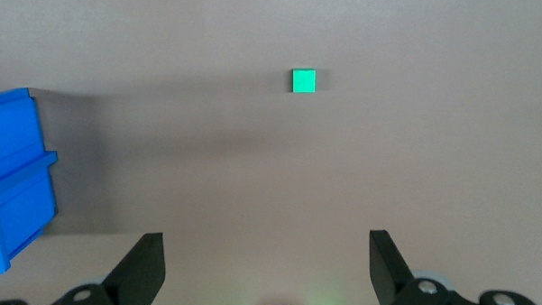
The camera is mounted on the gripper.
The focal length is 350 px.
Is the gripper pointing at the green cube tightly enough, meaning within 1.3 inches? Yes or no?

No.

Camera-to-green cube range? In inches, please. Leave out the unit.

22.1

